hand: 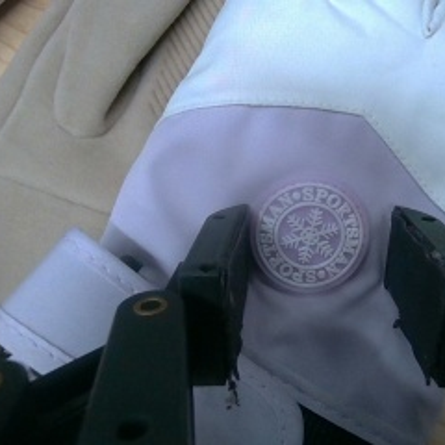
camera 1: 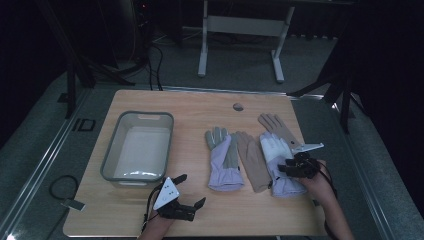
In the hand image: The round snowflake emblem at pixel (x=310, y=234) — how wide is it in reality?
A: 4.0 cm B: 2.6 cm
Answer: B
